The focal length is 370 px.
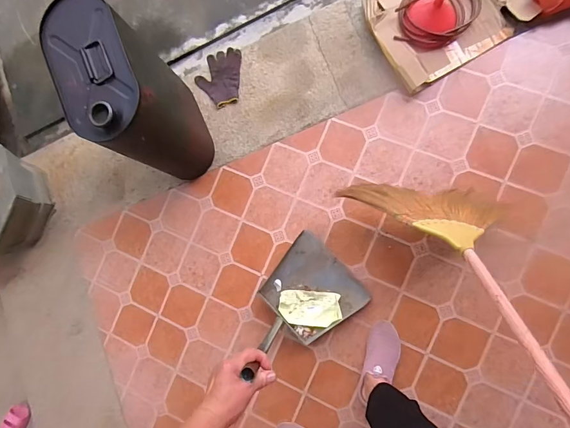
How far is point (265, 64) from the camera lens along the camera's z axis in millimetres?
1332

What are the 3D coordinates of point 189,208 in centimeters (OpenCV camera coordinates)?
(-33.5, -1.7, 128.3)

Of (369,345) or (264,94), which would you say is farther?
(264,94)

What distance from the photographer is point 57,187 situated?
1.384 meters

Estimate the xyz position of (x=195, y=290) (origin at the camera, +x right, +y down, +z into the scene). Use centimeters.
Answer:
(-30.5, 26.1, 123.6)

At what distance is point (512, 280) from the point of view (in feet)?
3.644

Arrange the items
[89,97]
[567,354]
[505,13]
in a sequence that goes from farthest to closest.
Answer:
1. [505,13]
2. [567,354]
3. [89,97]

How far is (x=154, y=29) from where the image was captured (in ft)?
6.199

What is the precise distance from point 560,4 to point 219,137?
1102mm

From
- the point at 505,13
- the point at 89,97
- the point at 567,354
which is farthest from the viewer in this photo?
the point at 505,13

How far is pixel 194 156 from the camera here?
1259 millimetres

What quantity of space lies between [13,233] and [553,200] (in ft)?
5.666

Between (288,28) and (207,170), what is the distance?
57.2 cm

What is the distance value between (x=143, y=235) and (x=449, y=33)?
1.209m

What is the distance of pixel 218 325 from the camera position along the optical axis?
1203 millimetres

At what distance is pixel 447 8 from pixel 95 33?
3.347ft

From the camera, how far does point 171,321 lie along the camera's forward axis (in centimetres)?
124.1

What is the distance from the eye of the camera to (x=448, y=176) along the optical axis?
1.171m

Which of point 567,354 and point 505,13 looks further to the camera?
point 505,13

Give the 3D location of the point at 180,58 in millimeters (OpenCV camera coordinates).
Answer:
(-520, -765, 1878)

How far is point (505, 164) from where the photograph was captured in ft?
3.772

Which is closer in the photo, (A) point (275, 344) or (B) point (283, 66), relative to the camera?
(A) point (275, 344)

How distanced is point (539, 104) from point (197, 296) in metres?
1.223
